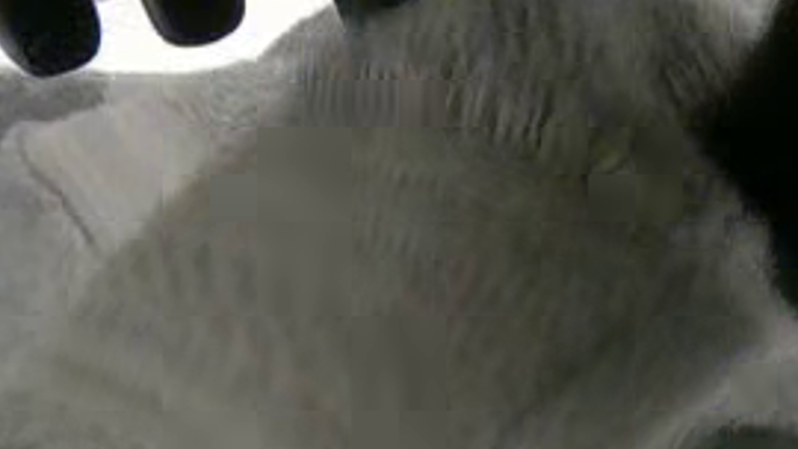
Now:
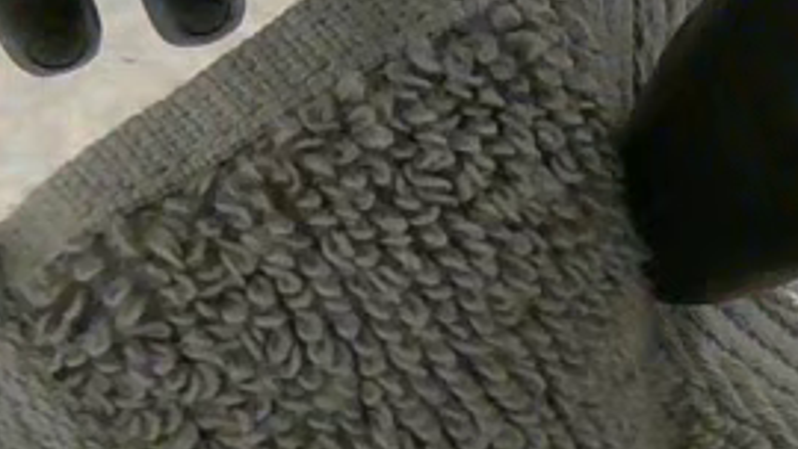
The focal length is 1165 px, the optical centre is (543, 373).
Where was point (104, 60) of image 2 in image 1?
out of view
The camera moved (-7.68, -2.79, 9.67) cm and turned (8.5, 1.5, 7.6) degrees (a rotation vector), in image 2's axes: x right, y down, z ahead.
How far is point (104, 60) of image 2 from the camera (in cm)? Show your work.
In image 1: out of view, so can't triangulate
Estimated depth ≈ 53.6 cm
